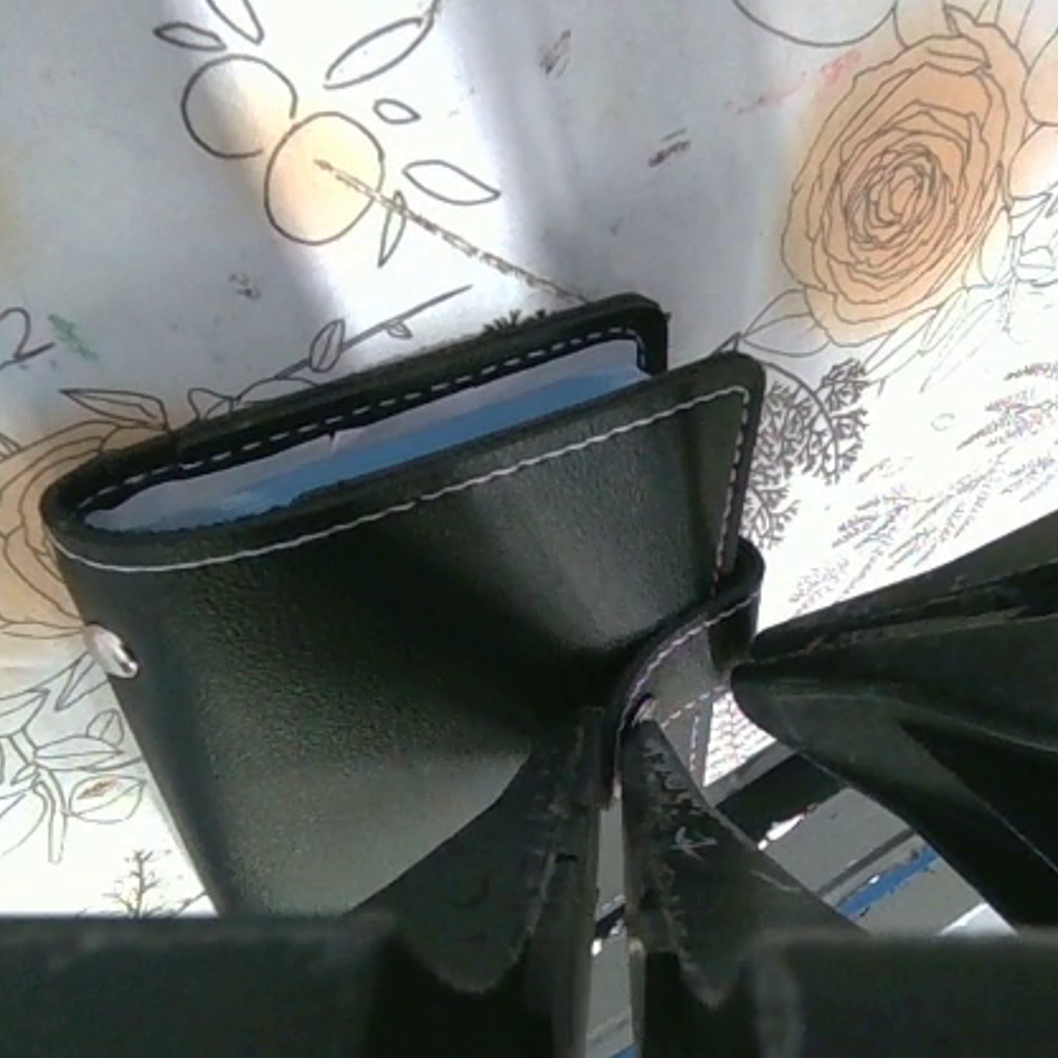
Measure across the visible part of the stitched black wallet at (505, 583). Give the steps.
Real span ≈ 7.6 cm
Edge pixels: (127, 716), (740, 501)
Apparent span = √((740 - 127)² + (716 - 501)²) = 650 px
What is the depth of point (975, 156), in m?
0.145
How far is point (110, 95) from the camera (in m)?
0.090
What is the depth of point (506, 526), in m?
0.122
